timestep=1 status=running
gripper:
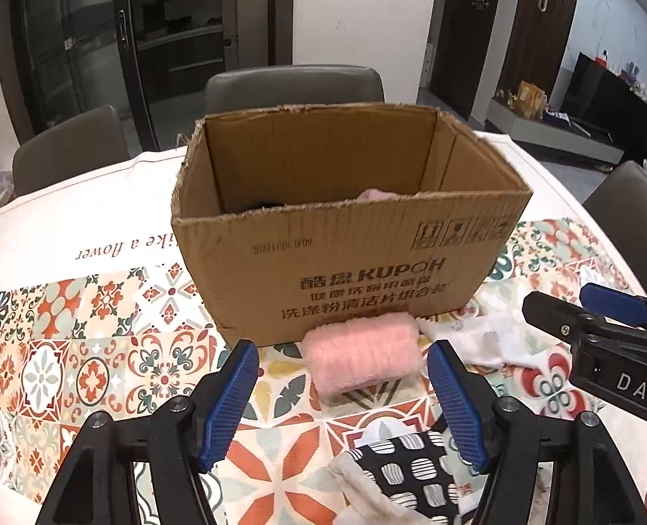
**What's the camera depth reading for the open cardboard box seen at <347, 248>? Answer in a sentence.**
The open cardboard box seen at <347, 248> sits about 0.174 metres away.

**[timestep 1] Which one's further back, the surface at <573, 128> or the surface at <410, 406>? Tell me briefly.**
The surface at <573, 128>.

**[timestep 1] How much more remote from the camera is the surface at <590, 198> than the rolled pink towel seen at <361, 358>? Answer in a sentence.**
I'd say 0.267 metres.

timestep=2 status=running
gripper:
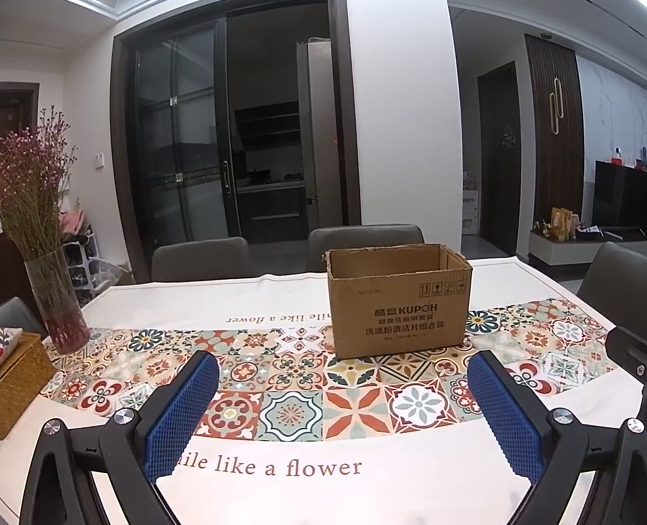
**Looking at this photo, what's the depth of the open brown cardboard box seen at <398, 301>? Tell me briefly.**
0.458 metres or so.

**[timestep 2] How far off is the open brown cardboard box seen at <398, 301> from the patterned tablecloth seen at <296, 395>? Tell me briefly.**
Estimated: 0.213 metres.

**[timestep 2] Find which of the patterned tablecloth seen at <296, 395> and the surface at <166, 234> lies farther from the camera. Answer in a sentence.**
It would be the surface at <166, 234>.

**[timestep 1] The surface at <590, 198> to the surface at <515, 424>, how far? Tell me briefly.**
About 0.729 metres, straight-line.

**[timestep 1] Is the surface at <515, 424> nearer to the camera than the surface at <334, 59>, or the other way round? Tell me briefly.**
Going with the surface at <515, 424>.

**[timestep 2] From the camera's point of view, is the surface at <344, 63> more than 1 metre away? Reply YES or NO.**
YES

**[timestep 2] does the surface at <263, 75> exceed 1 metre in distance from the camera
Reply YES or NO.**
YES

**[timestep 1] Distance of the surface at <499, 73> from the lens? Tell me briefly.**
Close to 1.817 metres.

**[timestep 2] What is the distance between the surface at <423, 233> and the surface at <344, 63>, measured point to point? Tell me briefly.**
About 1.058 metres, straight-line.

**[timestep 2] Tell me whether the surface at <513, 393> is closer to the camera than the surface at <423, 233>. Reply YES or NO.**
YES

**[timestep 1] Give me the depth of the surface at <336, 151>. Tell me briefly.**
Close to 0.280 metres.

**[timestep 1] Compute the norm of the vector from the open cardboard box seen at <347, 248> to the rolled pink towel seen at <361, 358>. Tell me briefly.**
About 0.090 metres.

